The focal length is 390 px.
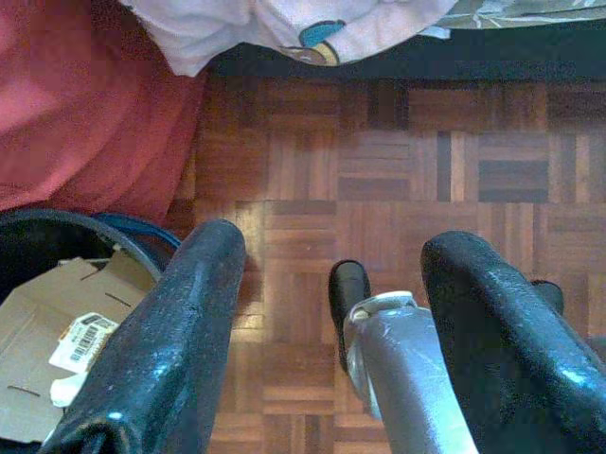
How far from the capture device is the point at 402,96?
65.4 cm

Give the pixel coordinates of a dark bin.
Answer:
(46, 227)

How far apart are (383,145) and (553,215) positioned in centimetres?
33.0

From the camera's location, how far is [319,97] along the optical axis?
655 mm

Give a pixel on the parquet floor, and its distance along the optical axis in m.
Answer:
[426, 170], 0.660 m

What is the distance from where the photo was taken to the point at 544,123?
26.09 inches

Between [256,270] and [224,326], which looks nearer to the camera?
[224,326]

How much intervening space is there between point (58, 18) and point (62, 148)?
0.114m

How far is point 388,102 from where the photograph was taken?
65.6 centimetres

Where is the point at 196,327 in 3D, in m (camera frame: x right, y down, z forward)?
(-0.017, 0.017, 0.062)

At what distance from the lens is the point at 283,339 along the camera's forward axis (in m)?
0.665

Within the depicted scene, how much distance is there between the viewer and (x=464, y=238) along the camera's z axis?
0.091 m

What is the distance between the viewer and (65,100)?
0.349 metres

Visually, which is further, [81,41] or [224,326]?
[81,41]

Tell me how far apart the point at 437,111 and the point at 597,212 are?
342mm

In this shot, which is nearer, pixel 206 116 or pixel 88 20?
pixel 88 20

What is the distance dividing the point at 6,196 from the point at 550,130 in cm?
79.0

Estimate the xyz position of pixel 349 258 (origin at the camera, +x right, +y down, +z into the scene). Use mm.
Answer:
(82, 56, 661)

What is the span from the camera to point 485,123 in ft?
2.165
